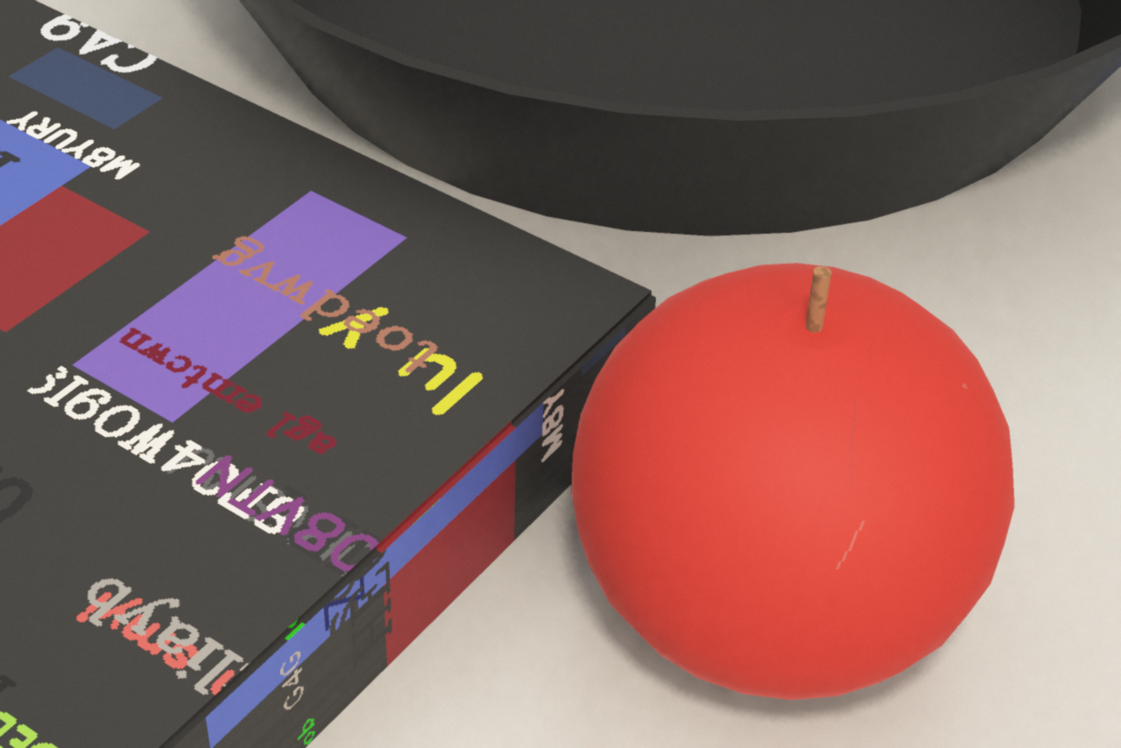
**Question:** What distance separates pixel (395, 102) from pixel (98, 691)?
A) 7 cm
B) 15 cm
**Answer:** B)

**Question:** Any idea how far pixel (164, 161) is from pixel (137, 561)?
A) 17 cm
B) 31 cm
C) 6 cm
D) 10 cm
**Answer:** D)

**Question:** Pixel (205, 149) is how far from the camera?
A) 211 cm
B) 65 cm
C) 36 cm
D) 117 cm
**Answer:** C)

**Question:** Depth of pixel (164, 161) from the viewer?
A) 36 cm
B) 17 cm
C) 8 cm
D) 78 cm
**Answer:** A)

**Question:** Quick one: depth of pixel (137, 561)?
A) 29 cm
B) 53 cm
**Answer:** A)

